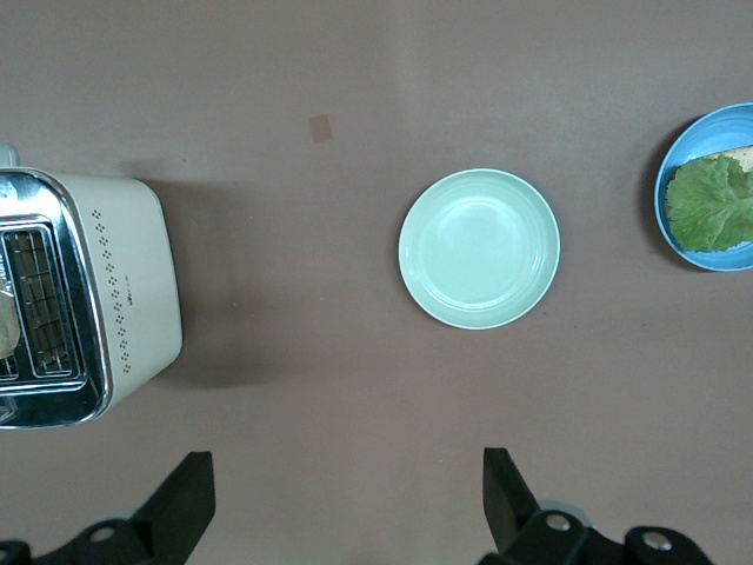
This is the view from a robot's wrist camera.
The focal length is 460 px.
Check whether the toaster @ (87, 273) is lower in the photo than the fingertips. No.
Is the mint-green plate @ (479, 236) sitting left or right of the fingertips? Should be right.
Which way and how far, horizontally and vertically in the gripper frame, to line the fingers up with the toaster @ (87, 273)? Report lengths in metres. It's 0.260 metres left and 0.053 metres up.
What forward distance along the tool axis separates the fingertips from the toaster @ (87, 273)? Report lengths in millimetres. Roughly 258 millimetres ahead of the tips.
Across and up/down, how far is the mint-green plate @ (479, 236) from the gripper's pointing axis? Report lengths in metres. Move 0.134 metres right and 0.091 metres up.
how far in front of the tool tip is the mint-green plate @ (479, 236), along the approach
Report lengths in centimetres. 42.0 centimetres.
